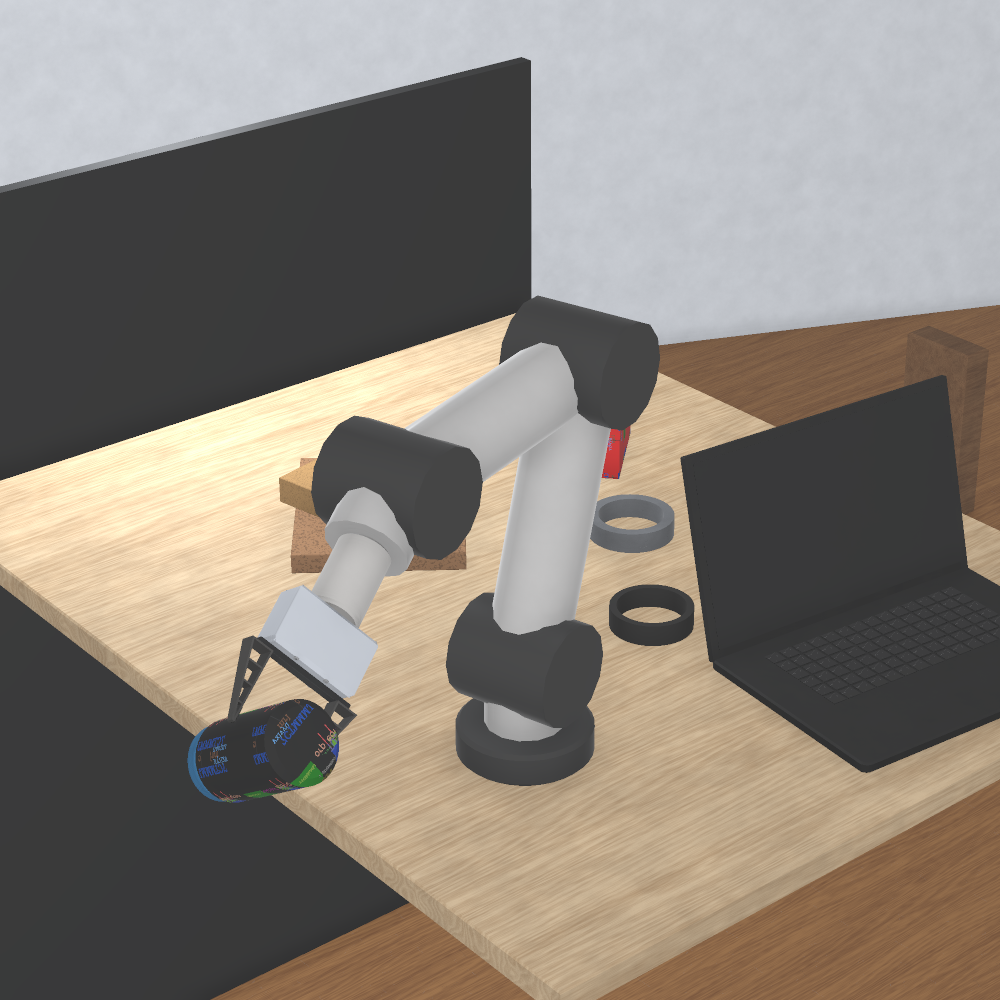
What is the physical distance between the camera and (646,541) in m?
2.709

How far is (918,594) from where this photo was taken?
2599mm

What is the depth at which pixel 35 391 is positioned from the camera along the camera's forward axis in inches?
113.23

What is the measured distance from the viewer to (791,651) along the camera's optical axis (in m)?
2.493

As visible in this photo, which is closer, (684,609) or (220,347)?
(684,609)

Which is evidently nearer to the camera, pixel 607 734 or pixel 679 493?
pixel 607 734

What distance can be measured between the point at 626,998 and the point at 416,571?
40.34 inches

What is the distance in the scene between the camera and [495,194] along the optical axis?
3.237 metres

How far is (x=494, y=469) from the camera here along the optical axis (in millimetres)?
2158

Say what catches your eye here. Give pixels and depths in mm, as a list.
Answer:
- jar [264,752]: 1916 mm

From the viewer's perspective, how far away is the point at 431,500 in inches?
81.77

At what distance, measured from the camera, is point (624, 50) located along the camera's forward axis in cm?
516.7

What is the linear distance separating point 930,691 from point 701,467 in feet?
1.066

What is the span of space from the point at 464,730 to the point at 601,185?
3123mm

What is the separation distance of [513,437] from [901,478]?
60.3 cm

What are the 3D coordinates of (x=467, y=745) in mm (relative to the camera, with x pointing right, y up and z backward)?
(-31, -238, -2307)

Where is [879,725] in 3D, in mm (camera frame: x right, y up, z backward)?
(377, -224, -2367)

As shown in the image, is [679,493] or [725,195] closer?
[679,493]
